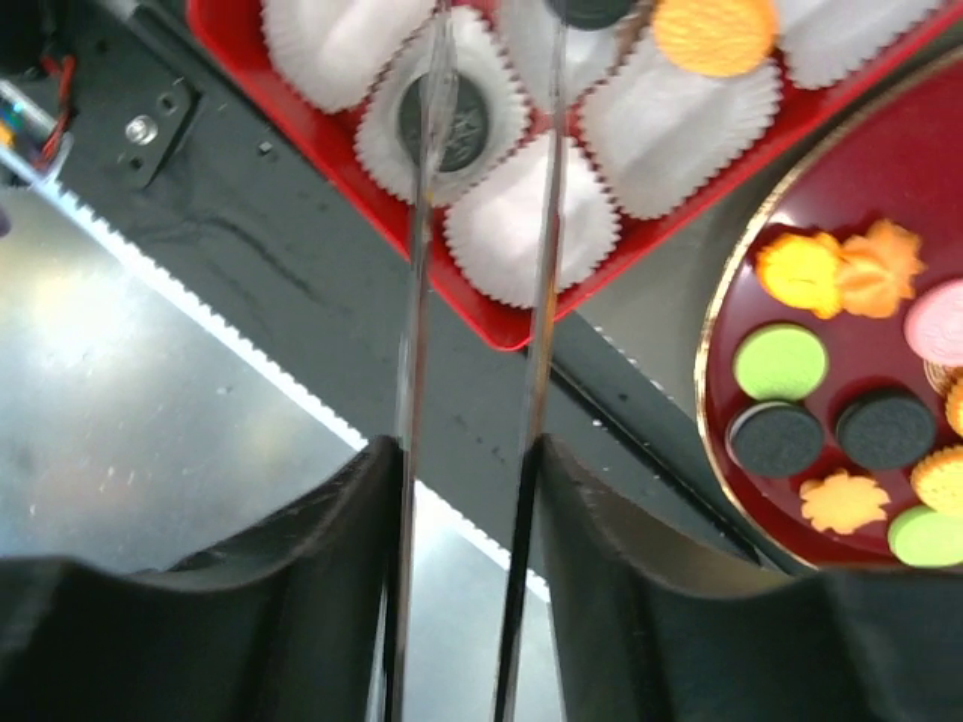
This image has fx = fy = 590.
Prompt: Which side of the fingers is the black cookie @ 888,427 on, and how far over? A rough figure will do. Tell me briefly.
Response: It comes to 22 cm to the right.

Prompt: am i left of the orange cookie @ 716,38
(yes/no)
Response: yes

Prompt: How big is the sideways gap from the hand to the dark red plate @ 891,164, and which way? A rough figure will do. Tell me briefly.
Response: It comes to 19 cm to the right.

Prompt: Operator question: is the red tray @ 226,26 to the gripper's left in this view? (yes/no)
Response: yes

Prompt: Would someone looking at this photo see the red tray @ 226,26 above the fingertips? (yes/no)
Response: Yes.

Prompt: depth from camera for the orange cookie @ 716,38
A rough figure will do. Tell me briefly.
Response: The camera is 23 cm from the orange cookie @ 716,38.

